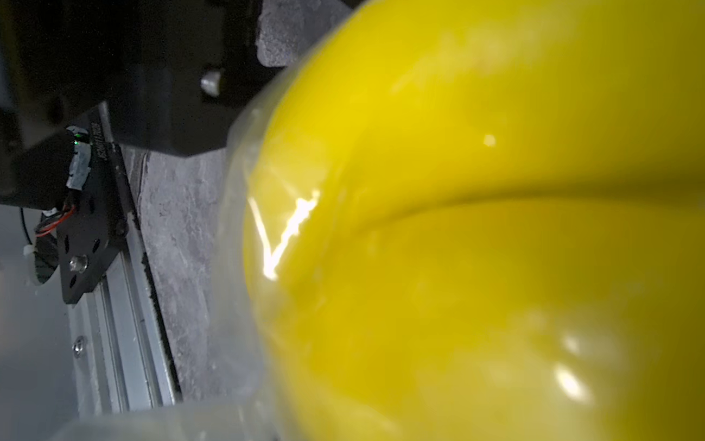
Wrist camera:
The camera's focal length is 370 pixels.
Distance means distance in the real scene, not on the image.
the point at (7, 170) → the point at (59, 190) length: 26 centimetres.
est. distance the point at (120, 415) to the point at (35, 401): 13 centimetres.
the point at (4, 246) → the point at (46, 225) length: 17 centimetres.
